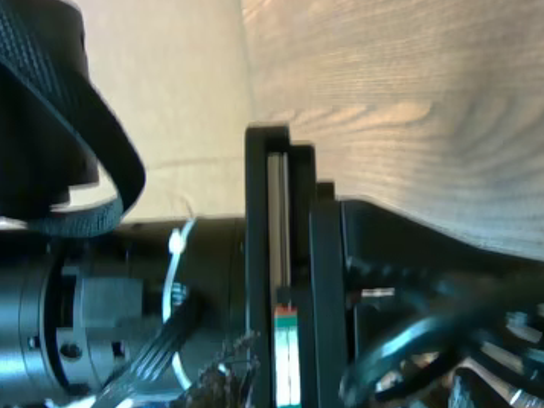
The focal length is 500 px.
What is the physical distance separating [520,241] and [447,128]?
85mm

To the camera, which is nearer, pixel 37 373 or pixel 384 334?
pixel 384 334

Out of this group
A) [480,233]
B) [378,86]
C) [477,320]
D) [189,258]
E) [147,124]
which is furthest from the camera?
[147,124]

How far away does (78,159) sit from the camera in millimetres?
166

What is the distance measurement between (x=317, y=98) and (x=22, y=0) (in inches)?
14.61

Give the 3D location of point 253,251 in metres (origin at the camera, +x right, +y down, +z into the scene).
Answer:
(-0.004, 0.013, 0.138)

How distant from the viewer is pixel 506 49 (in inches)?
9.12

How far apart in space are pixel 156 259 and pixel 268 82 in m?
0.535

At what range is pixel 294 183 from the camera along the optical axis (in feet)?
0.489

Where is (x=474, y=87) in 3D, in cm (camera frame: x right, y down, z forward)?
(11.2, -6.5, 26.0)

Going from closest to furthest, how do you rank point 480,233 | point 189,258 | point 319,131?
1. point 189,258
2. point 480,233
3. point 319,131

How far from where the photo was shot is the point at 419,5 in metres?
0.297

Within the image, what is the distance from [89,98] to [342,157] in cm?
33.1

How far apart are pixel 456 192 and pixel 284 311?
0.198m

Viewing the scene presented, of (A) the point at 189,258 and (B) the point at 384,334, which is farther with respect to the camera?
(A) the point at 189,258

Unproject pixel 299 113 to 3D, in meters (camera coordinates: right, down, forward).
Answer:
(0.032, -0.101, 0.554)

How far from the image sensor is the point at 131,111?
0.700 metres

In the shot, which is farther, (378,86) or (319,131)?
(319,131)

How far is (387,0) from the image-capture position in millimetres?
333

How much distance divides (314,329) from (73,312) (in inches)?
2.66

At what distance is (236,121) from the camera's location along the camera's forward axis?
747mm

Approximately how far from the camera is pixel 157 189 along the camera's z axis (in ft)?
2.370

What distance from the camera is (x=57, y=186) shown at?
0.162 meters
